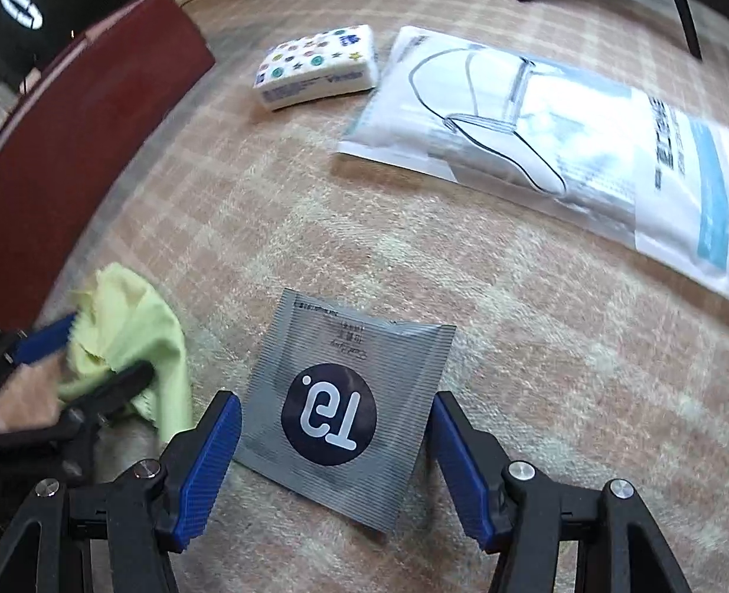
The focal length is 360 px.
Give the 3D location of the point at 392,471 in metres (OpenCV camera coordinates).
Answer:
(0.010, 0.060, 0.115)

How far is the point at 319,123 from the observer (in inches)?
7.68

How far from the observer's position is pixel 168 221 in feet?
0.644

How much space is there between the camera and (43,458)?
0.289 feet

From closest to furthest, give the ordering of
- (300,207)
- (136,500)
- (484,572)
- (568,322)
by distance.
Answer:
(136,500) → (484,572) → (568,322) → (300,207)

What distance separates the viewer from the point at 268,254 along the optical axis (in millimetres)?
167

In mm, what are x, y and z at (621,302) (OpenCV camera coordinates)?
(104, 2, 121)

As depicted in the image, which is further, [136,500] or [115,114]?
[115,114]

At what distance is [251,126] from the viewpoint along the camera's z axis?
0.211m

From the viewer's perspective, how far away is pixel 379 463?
0.117 m

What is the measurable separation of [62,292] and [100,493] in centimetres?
22.3

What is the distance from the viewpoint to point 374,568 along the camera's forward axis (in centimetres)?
10.5

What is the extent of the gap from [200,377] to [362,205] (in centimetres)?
10.8

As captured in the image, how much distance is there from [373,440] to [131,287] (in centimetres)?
14.9

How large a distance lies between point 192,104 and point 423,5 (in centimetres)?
21.6

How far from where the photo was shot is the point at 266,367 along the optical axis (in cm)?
14.3

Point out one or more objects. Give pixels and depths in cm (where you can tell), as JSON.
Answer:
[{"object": "grey sachet", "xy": [347, 407], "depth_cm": 12.6}, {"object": "large clear plastic package", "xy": [566, 153]}]

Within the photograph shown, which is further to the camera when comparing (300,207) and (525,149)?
(300,207)
